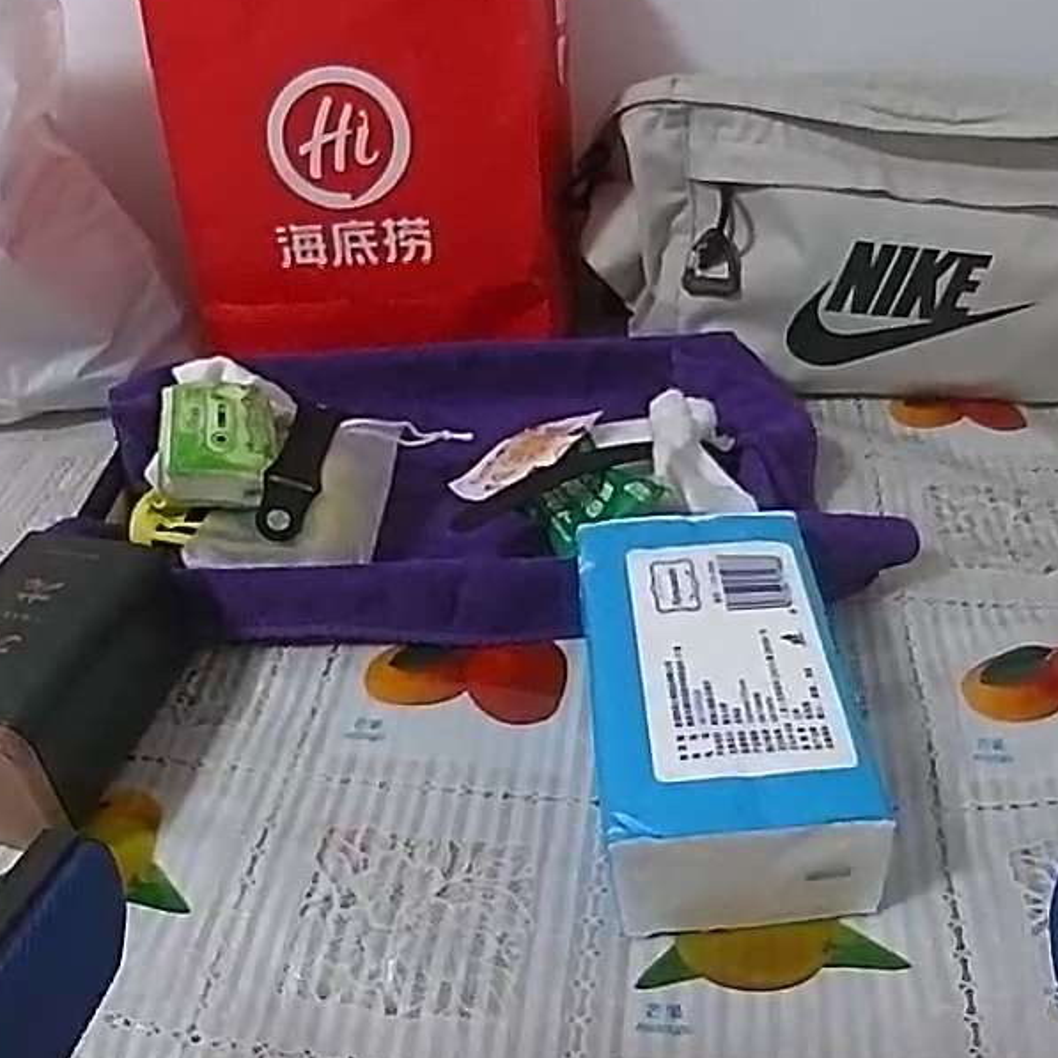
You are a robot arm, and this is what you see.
Q: Estimate how far from the lens the purple cloth located at 463,589 is. Give it in meters. Answer in a sentence.
A: That's 0.452 m.
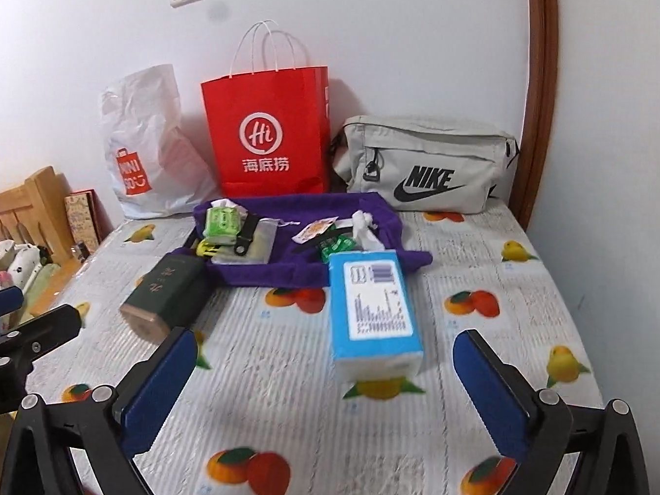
Q: Estimate how far from the lens the purple cloth located at 290,269 is. Give it in meters. Answer in a sentence.
A: That's 0.413 m.
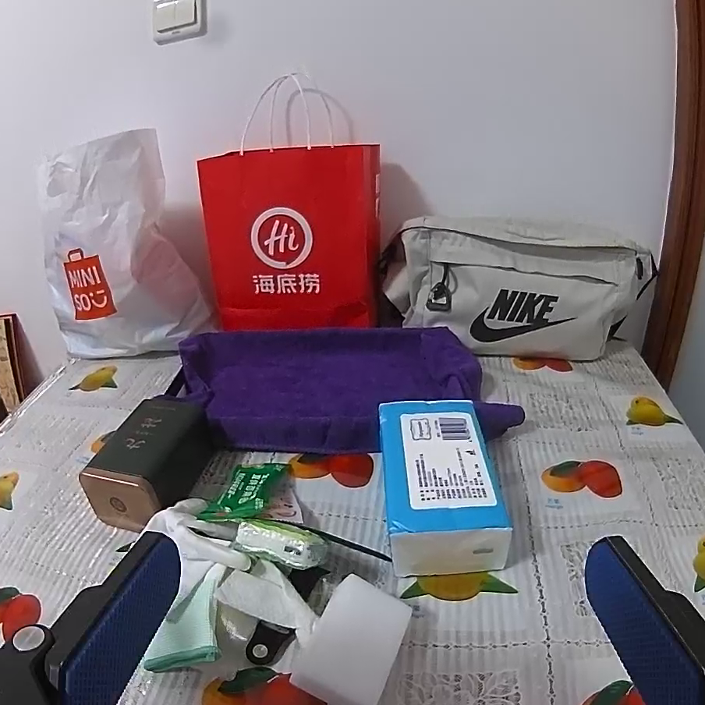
Q: Estimate how far from the lens the blue tissue pack located at 449,522 is. Give it in meters. Answer in a sentence.
A: That's 0.330 m.
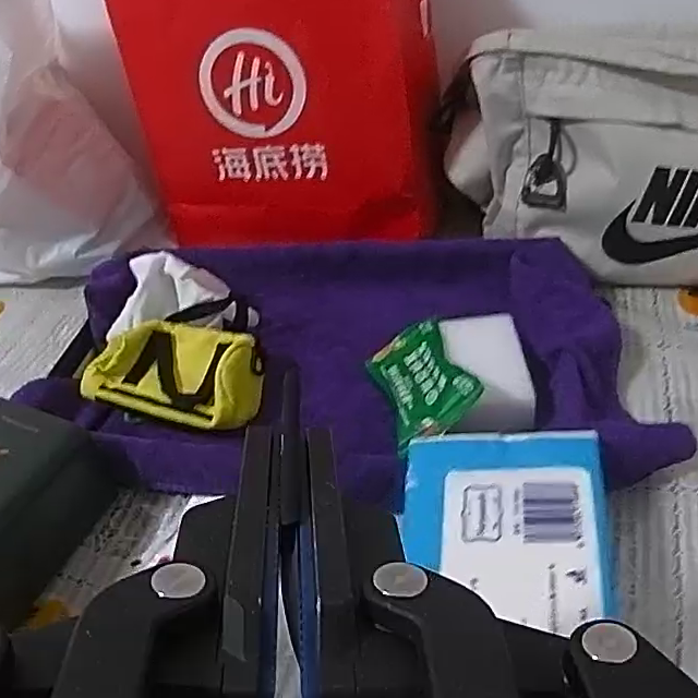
Q: Estimate how far from the lens the grey Nike bag located at 683,156 is. Give it in meters. Answer in a sentence.
A: That's 0.396 m.
